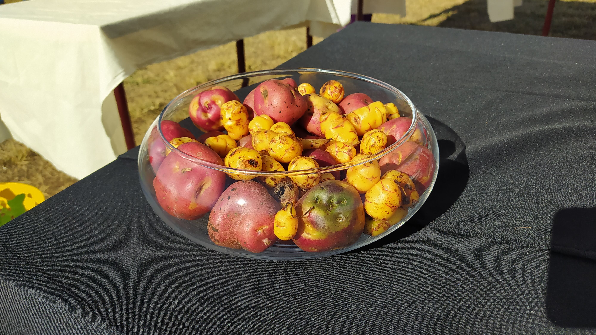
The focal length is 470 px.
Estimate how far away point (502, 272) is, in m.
0.477
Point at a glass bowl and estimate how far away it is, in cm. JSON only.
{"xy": [262, 201], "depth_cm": 43.8}
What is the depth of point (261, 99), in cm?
59.9
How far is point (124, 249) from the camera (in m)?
0.521
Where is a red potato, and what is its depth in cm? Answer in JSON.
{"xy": [189, 182], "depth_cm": 46.5}
